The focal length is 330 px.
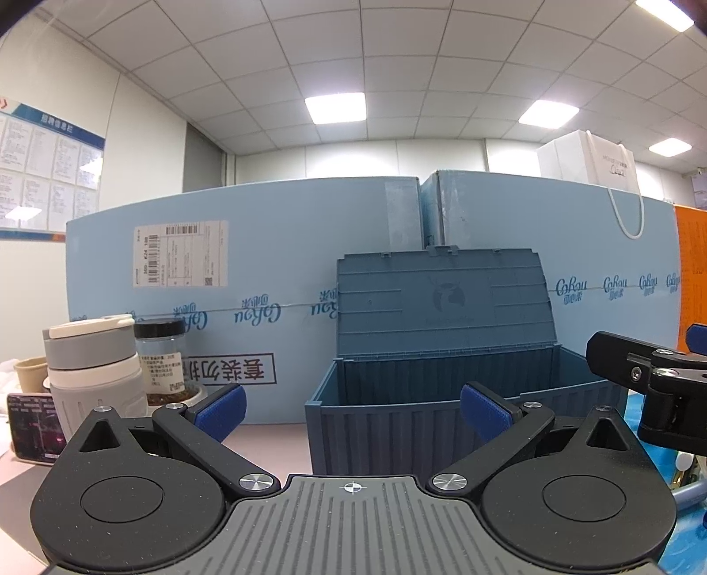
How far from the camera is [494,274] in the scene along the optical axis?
0.290 m

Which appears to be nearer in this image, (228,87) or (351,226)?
(351,226)

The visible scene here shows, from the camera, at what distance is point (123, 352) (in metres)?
0.184

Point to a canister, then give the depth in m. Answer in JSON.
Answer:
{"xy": [92, 371], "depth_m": 0.160}

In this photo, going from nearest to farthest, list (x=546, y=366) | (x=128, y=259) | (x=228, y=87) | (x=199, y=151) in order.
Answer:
(x=546, y=366) → (x=128, y=259) → (x=228, y=87) → (x=199, y=151)

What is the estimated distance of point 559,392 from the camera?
0.529 feet

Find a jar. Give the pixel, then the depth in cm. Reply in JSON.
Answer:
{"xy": [161, 358], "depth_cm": 27.0}

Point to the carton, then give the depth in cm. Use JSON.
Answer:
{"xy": [264, 247], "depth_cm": 33.9}

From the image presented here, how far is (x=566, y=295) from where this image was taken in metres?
0.335

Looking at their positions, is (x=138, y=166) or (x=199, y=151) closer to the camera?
(x=138, y=166)

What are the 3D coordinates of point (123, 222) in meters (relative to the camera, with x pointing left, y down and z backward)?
(0.280, -0.101, -0.319)

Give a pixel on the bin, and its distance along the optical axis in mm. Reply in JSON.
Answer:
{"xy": [442, 424], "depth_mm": 168}

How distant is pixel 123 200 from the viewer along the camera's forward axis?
76.20 inches

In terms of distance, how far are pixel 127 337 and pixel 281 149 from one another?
4.292m

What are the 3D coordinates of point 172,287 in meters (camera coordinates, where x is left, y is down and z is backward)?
(0.206, -0.021, -0.334)

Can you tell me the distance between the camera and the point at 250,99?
2.557 m

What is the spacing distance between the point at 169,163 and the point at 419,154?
9.458 feet

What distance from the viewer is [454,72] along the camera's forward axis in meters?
2.235

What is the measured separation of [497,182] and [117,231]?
17.70 inches

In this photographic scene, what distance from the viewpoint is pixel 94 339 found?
0.163m

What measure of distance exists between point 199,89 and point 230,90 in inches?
11.28
